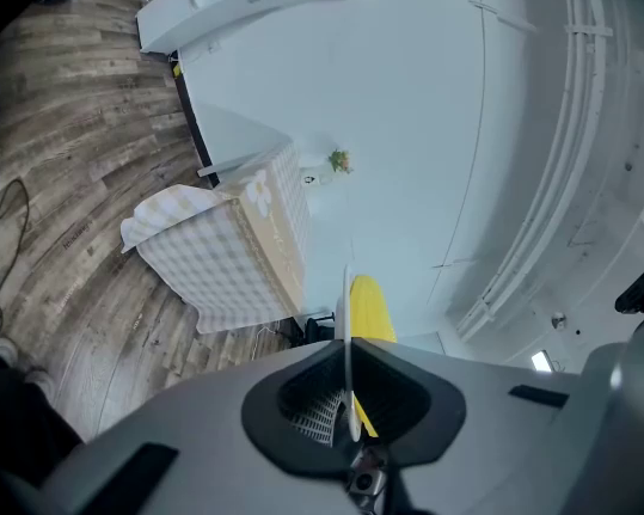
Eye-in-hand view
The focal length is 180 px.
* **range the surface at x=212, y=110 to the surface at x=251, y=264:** 1128 millimetres.
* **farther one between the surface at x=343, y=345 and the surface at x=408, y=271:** The surface at x=408, y=271.
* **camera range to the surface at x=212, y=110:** 885 millimetres.
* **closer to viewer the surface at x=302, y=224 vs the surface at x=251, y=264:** The surface at x=251, y=264.
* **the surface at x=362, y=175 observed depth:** 1157 millimetres.
